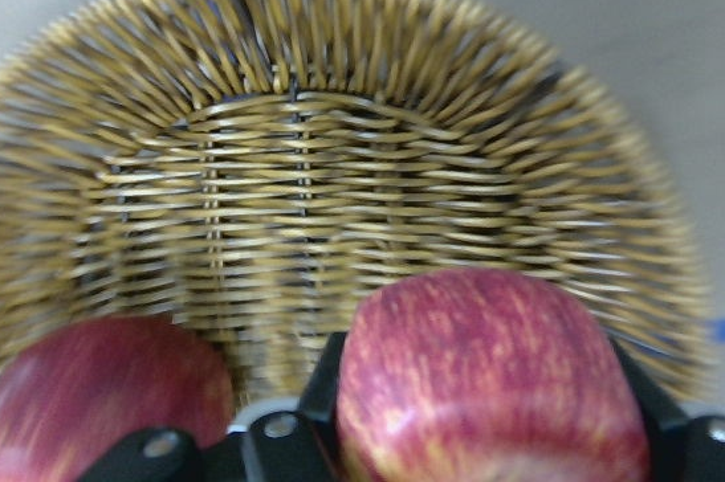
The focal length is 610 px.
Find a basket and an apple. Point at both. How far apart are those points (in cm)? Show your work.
Basket: pixel (241, 144), depth ≈ 21.8 cm
Apple: pixel (483, 376), depth ≈ 11.7 cm
Offset in the image plane ≈ 8.8 cm
Depth offset = 21.8 - 11.7 = 10.1 cm
Distance = sqrt(offset in the image plane^2 + depth offset^2) = sqrt(8.8^2 + 10.1^2) = 13.4 cm
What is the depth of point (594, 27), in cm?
23.1
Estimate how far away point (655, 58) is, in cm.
23.3
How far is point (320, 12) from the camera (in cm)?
19.9
